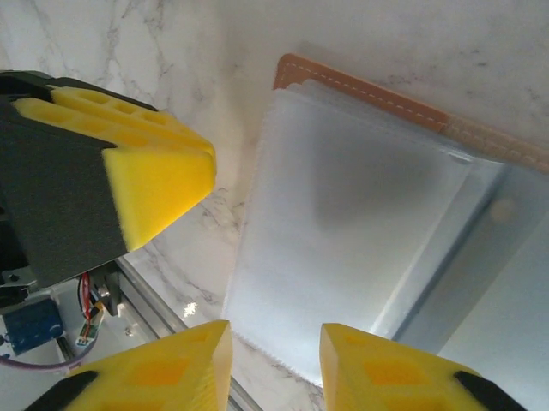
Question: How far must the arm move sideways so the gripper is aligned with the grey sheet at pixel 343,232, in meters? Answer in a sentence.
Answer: In the left-right direction, the grey sheet at pixel 343,232 is displaced from the claw by 0.020 m right.

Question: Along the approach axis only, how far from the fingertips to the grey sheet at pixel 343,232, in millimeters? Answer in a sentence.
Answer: The remaining forward travel before the fingers are even with the grey sheet at pixel 343,232 is 20 mm.

